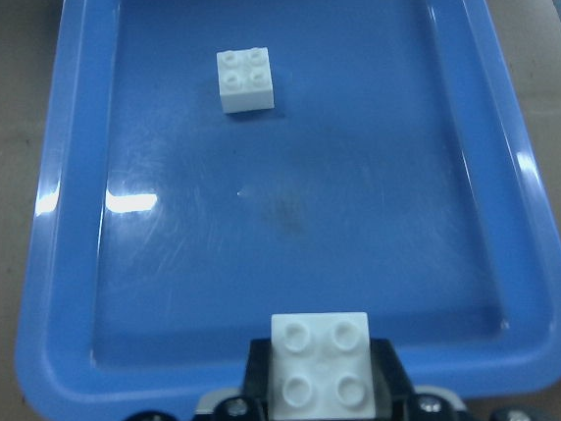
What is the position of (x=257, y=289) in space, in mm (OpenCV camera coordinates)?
(-12, 43, 245)

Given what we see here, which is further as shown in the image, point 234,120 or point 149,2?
point 149,2

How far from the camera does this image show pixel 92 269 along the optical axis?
0.249 m

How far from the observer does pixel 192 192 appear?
10.49 inches

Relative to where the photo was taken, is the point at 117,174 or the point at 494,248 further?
the point at 117,174

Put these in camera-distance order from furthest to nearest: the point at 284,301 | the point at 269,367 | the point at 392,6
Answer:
the point at 392,6 > the point at 284,301 > the point at 269,367

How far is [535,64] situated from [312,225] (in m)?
0.191

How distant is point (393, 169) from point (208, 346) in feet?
0.476

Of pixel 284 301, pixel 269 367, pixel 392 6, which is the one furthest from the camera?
pixel 392 6

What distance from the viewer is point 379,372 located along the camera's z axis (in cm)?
13.0

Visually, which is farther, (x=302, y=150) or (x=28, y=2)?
(x=28, y=2)

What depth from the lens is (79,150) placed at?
257mm

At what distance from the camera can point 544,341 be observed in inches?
8.12

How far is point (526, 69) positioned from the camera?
0.296 meters

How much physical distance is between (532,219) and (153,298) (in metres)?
0.200

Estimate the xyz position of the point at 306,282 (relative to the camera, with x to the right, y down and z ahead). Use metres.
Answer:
(0.014, 0.039, 0.246)

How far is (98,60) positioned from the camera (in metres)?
0.289

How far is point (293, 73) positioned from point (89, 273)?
6.86 inches

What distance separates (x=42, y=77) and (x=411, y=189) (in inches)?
9.78

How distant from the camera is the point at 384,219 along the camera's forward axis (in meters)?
0.258

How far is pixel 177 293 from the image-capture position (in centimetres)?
24.5

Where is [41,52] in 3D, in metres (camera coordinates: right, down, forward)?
(-0.162, -0.107, 0.307)
